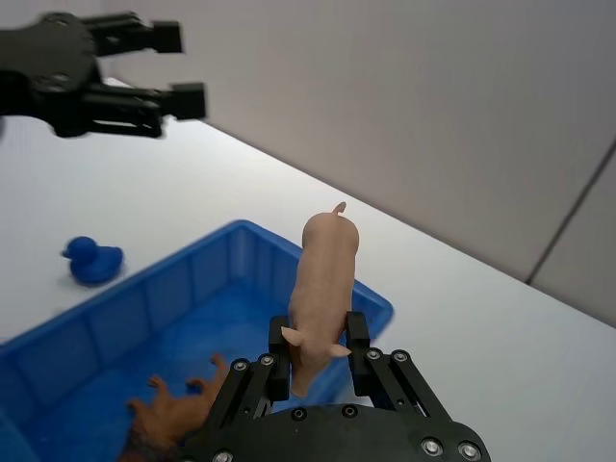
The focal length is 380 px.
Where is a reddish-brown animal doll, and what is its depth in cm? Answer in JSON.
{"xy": [178, 409], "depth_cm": 25.1}
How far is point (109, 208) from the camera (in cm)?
49.1
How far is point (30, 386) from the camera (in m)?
0.254
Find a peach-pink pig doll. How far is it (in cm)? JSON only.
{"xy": [324, 279], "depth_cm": 17.3}
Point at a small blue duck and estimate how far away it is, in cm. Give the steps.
Position in the image: (92, 261)
Edge pixels: (83, 285), (98, 243)
Span in pixels = sqrt((98 - 83)**2 + (285 - 243)**2) = 45 px
True span ~ 4.5 cm
Depth = focal length * true span / span in pixels = 380 * 4.5 / 45 = 38.0 cm
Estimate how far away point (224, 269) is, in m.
0.381
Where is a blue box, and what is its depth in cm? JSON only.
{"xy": [232, 232], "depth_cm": 36.6}
